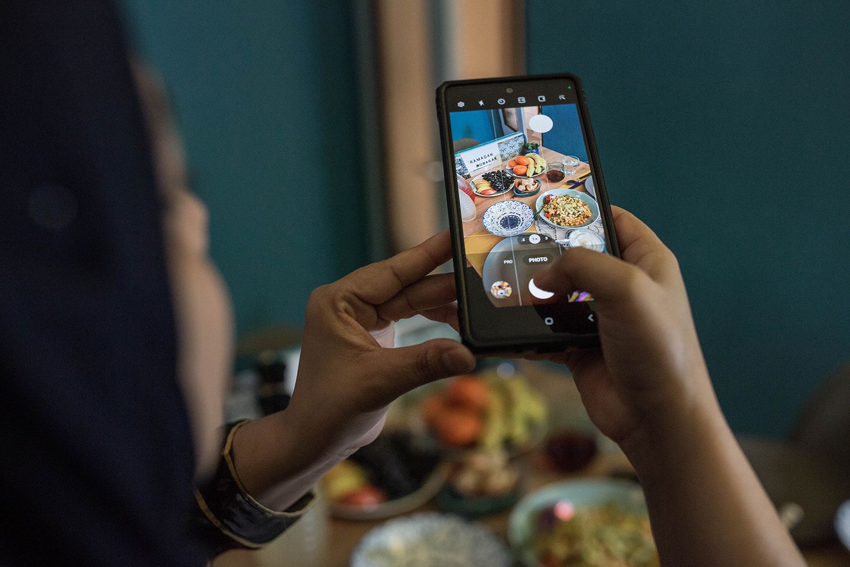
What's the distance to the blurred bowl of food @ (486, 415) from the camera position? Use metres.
1.262 m
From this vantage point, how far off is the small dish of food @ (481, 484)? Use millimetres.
1139 mm
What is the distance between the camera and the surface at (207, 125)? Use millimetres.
1752 mm
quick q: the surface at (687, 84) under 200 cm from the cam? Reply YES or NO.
YES
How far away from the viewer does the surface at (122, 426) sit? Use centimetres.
45.6 cm
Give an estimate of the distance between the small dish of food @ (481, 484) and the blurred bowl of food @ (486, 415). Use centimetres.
14.7 cm
